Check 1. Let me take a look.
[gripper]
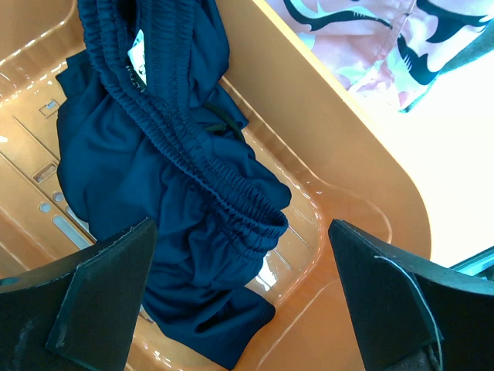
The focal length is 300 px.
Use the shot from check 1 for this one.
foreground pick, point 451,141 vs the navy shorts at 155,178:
navy shorts at 155,178
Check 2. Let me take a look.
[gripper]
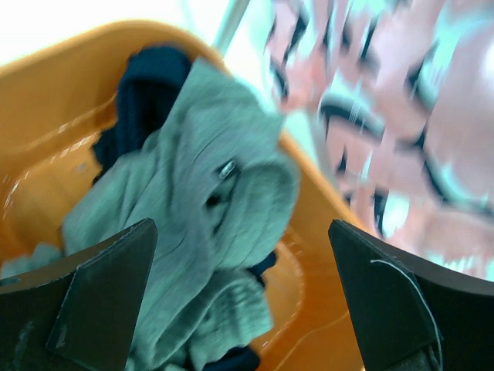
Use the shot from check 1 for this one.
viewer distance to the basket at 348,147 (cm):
24.9
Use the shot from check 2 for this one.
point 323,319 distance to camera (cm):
34.8
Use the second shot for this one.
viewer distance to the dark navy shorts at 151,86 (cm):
28.3
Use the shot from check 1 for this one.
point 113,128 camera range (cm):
25.0
